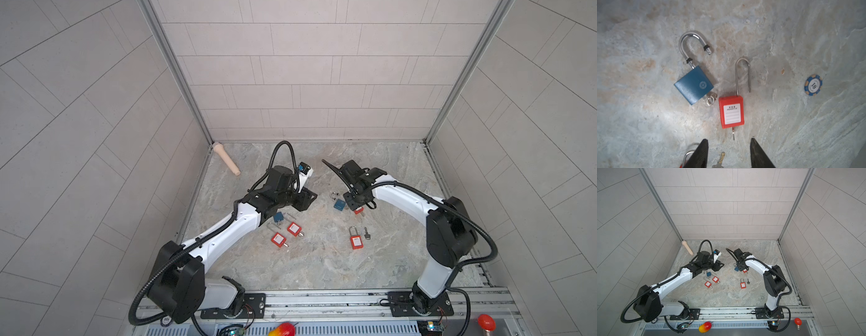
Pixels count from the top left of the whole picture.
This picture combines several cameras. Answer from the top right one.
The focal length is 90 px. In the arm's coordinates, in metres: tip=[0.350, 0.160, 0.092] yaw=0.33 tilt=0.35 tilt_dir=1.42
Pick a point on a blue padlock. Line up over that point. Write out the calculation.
Blue padlock: at (693, 85)
Where the gripper would land: (718, 114)
Error right in the image ~ -0.037 m
Error up in the image ~ 0.050 m
Image right, in the arm's axes = (cos(yaw), sin(yaw)) = (cos(0.33), sin(0.33)) = (0.946, 0.324)
Image up, in the arm's axes = (-sin(yaw), cos(yaw)) = (-0.324, 0.946)
Move = error right * image right + error up * image up = -0.037 * (0.946, 0.324) + 0.050 * (-0.324, 0.946) = (-0.051, 0.035) m
New position = tip + move = (0.350, 0.160) + (-0.051, 0.035) = (0.299, 0.195) m
Distance to move = sqrt((-0.051)**2 + 0.035**2) = 0.062 m
Lined up before the move (within 0.02 m)? 0.062 >= 0.02, so no
